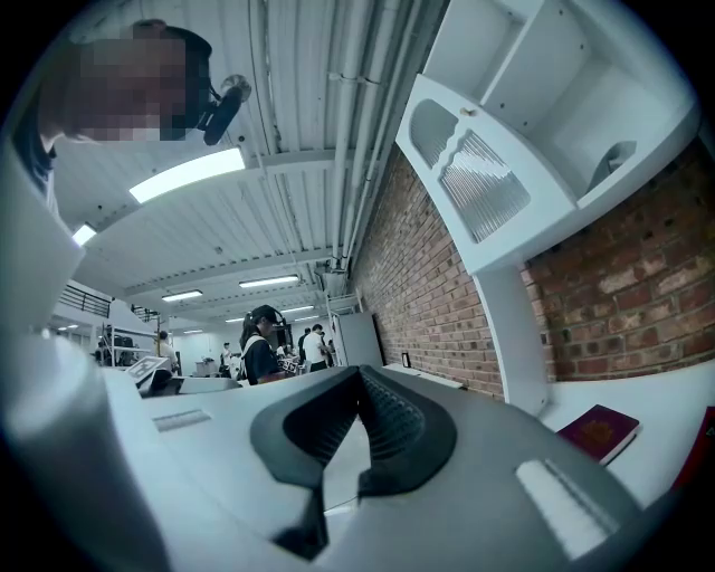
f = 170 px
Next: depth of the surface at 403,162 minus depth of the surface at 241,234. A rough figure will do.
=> -1070 millimetres.
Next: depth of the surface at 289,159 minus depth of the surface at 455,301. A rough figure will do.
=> 397 millimetres.
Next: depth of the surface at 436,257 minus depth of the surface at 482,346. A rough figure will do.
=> 264 millimetres.
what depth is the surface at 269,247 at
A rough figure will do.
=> 2618 millimetres.
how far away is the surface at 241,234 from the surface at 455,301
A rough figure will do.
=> 2723 millimetres.
